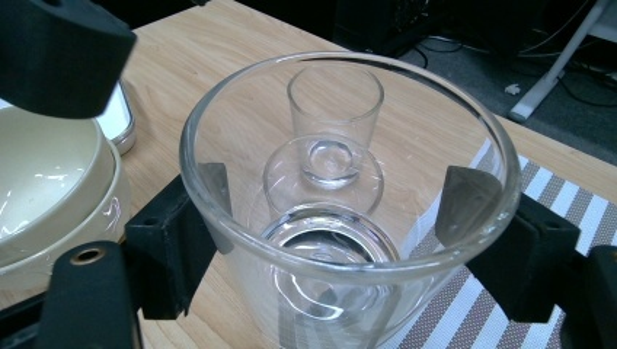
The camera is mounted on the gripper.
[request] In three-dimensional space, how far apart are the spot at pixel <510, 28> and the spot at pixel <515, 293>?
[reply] 1.621 m
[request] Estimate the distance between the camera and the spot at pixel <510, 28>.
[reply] 1.320 m
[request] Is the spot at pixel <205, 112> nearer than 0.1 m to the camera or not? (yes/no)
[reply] yes
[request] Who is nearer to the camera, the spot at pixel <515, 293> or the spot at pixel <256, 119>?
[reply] the spot at pixel <515, 293>
